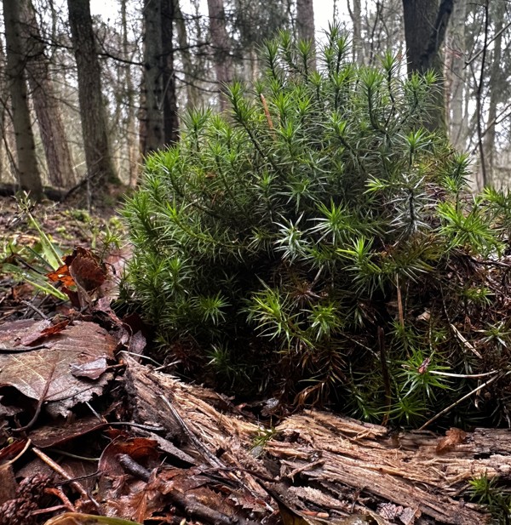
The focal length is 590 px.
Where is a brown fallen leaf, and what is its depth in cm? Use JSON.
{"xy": [450, 440], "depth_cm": 23.7}
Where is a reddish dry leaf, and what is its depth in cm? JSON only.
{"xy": [64, 431], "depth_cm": 21.9}
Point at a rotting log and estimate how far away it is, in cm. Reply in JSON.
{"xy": [324, 452], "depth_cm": 23.2}
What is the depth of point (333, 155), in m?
0.282
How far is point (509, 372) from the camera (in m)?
0.241
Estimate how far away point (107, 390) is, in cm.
24.2
